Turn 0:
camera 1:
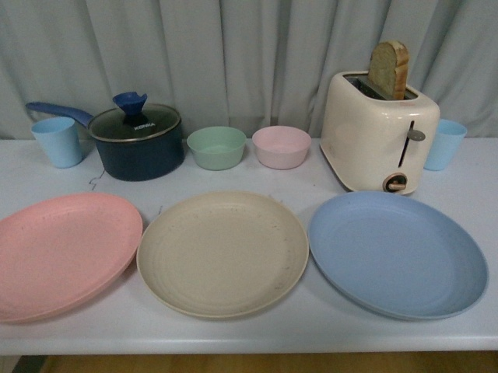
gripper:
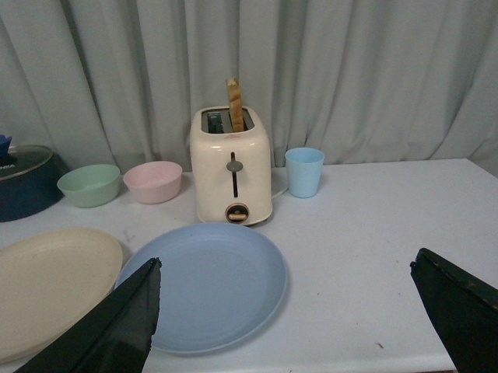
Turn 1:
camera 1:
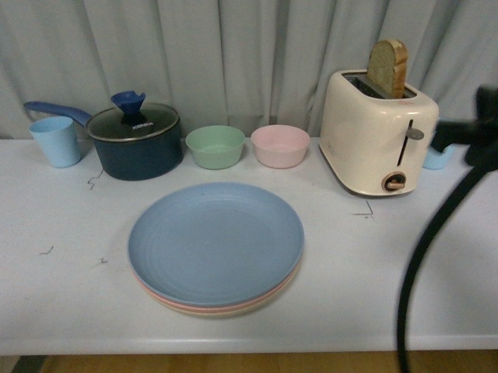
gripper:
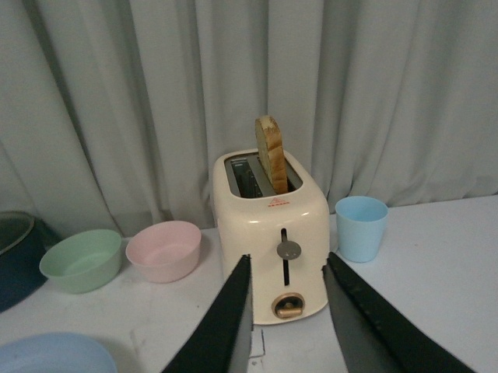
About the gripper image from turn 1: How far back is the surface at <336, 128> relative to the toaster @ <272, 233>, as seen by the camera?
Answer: 188 millimetres
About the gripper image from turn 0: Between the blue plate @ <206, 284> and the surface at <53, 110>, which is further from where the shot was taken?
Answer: The surface at <53, 110>
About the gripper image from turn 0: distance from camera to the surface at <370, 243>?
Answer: 508 millimetres
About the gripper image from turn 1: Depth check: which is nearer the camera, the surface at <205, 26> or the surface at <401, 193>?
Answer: The surface at <205, 26>
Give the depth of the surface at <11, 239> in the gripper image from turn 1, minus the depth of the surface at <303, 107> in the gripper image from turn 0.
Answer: -202 millimetres
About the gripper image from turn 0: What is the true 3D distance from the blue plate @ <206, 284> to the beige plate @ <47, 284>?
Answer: 229 millimetres
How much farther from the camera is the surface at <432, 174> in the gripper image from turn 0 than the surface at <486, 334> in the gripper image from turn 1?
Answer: 350 millimetres
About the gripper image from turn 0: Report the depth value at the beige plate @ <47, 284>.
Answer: 438 millimetres
